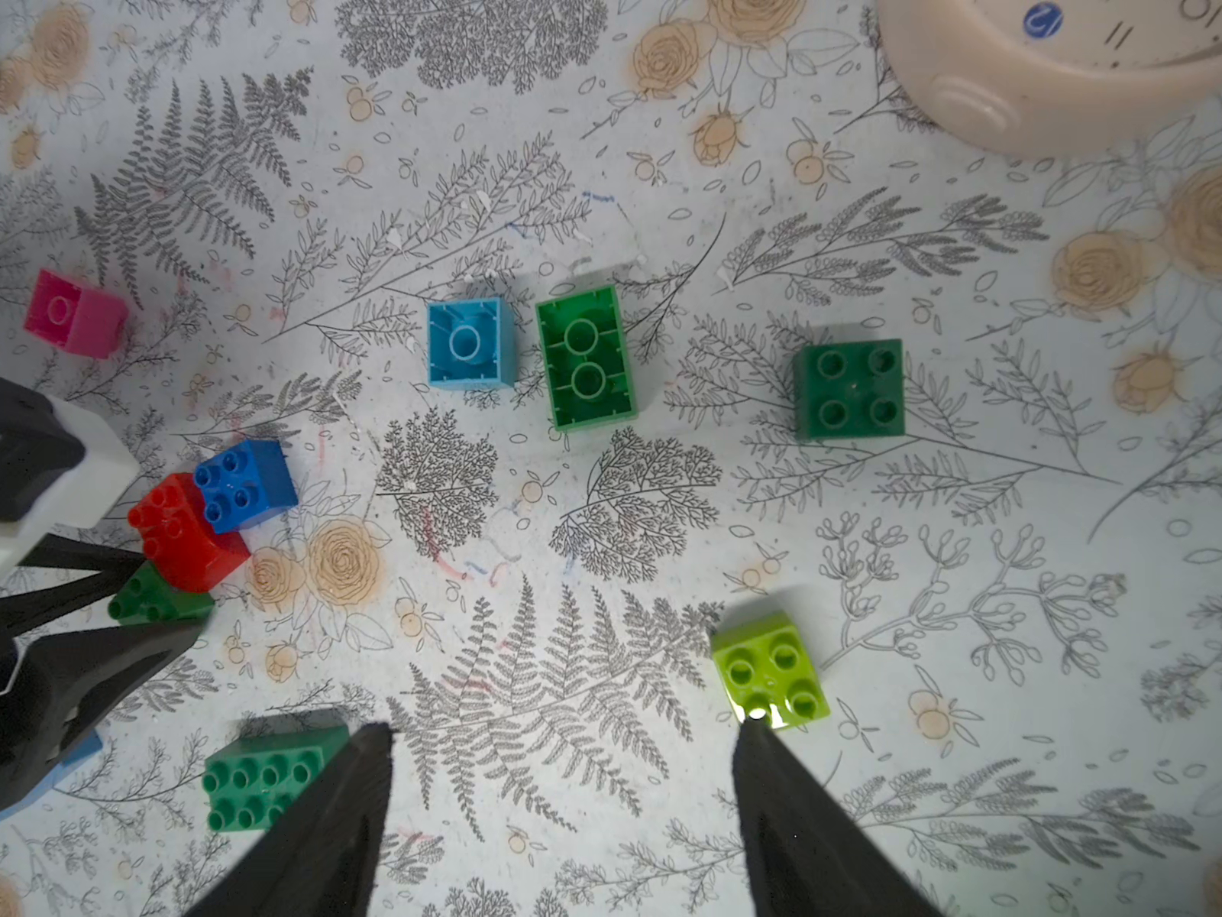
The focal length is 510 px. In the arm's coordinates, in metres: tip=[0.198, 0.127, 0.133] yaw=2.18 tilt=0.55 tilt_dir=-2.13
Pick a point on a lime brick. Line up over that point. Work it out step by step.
Lime brick: at (760, 654)
Where the gripper would land: (633, 600)
Offset right in the picture: about 0.048 m
Offset up in the picture: about -0.012 m
Picture right, in the arm's axes = (cos(yaw), sin(yaw)) = (cos(2.18), sin(2.18)) = (-0.572, 0.820)
Picture up, in the arm's axes = (-sin(yaw), cos(yaw)) = (-0.820, -0.572)
Move = offset right * picture right + offset up * picture up = 0.048 * (-0.572, 0.820) + (-0.012) * (-0.820, -0.572) = (-0.018, 0.046) m
New position = tip + move = (0.198, 0.127) + (-0.018, 0.046) = (0.180, 0.173) m
Distance to move = sqrt((-0.018)^2 + 0.046^2) = 0.049 m
Lined up before moving (within 0.02 m)? 0.049 >= 0.02, so no
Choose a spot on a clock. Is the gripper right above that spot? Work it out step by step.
Clock: at (1050, 78)
Where the gripper would land: (633, 600)
Offset right in the picture: about 0.129 m
Offset up in the picture: about 0.160 m
Picture right, in the arm's axes = (cos(yaw), sin(yaw)) = (cos(2.18), sin(2.18)) = (-0.572, 0.820)
Picture up, in the arm's axes = (-sin(yaw), cos(yaw)) = (-0.820, -0.572)
Move = offset right * picture right + offset up * picture up = 0.129 * (-0.572, 0.820) + 0.160 * (-0.820, -0.572) = (-0.205, 0.014) m
New position = tip + move = (0.198, 0.127) + (-0.205, 0.014) = (-0.007, 0.141) m
Distance to move = sqrt((-0.205)^2 + 0.014^2) = 0.205 m
Lined up (within 0.02 m)? 0.205 >= 0.02, so no
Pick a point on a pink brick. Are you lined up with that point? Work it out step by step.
Pink brick: at (77, 316)
Where the gripper would land: (633, 600)
Offset right in the picture: about -0.265 m
Offset up in the picture: about 0.119 m
Picture right, in the arm's axes = (cos(yaw), sin(yaw)) = (cos(2.18), sin(2.18)) = (-0.572, 0.820)
Picture up, in the arm's axes = (-sin(yaw), cos(yaw)) = (-0.820, -0.572)
Move = offset right * picture right + offset up * picture up = -0.265 * (-0.572, 0.820) + 0.119 * (-0.820, -0.572) = (0.054, -0.285) m
New position = tip + move = (0.198, 0.127) + (0.054, -0.285) = (0.252, -0.158) m
Distance to move = sqrt(0.054^2 + (-0.285)^2) = 0.290 m
Lined up (within 0.02 m)? 0.290 >= 0.02, so no
